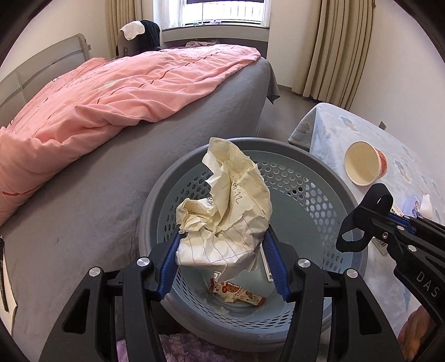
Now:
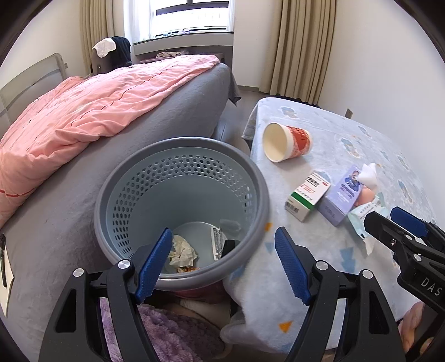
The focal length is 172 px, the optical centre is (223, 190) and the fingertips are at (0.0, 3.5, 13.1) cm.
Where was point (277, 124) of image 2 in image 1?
[366, 143]
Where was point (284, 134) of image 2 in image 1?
[376, 158]
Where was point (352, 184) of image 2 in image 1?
[416, 216]
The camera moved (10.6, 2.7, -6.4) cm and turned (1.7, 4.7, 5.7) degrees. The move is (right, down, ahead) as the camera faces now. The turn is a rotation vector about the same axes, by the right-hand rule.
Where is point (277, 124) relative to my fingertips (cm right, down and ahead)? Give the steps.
Match in image 1: (366, 143)
Lens distortion: too large to triangulate
Depth by eye ≈ 26.7 cm
Right of the camera ≈ 9.2 cm
Down from the camera ≈ -11.2 cm
From the fingertips = (right, down, depth) − fingertips = (9.2, -11.2, 26.7) − (0.0, 3.5, 13.1) = (9.2, -14.7, 13.6) cm
Would the fingertips close on that exact spot? no
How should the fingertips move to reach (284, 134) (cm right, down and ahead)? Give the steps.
Match in image 1: (376, 158)
Lens distortion: too large to triangulate
Depth by eye ≈ 26.3 cm
Right of the camera ≈ 10.1 cm
Down from the camera ≈ -9.3 cm
From the fingertips = (right, down, depth) − fingertips = (10.1, -9.3, 26.3) − (0.0, 3.5, 13.1) = (10.1, -12.8, 13.2) cm
Would the fingertips close on that exact spot? no
